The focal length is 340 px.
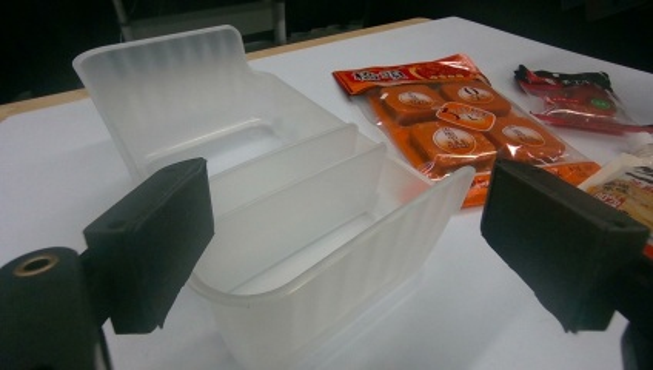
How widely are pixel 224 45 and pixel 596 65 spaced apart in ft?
1.73

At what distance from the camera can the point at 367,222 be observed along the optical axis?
0.791 ft

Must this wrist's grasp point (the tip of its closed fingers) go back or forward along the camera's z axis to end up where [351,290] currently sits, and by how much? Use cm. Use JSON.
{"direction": "forward", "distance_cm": 3.7}

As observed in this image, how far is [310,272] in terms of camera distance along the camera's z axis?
10.7 cm

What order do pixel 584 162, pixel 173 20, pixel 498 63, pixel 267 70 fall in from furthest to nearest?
pixel 173 20, pixel 498 63, pixel 267 70, pixel 584 162

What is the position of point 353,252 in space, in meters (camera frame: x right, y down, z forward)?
(0.010, 0.024, 0.118)

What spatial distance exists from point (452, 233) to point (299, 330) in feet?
0.48

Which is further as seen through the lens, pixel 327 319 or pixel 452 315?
pixel 452 315

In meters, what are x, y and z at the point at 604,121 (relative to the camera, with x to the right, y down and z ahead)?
(0.279, -0.064, 0.332)

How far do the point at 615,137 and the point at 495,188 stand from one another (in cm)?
34.9

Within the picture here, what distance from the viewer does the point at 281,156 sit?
200mm

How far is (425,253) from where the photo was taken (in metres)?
0.19

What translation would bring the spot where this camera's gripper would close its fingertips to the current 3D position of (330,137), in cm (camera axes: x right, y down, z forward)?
(-0.2, -2.5, 10.6)

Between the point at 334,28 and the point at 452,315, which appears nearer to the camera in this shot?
the point at 452,315

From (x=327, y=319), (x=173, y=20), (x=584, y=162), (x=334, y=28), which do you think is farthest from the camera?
(x=334, y=28)

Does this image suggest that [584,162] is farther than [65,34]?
No

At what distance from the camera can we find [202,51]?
0.27 m

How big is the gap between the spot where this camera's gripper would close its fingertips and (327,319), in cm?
7.7

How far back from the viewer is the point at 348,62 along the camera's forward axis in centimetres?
46.3

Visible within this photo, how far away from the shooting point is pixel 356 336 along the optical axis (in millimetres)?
180

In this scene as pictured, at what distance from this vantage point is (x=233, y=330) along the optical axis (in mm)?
116

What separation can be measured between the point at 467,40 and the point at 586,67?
6.80 inches

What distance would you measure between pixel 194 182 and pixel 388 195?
0.508 ft

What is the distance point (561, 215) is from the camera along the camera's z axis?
71mm

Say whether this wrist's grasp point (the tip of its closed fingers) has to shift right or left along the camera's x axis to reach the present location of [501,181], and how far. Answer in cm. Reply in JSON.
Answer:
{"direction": "right", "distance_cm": 4.3}

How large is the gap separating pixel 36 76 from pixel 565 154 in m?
2.18

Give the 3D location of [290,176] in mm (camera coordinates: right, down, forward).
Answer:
(-23, -5, 212)
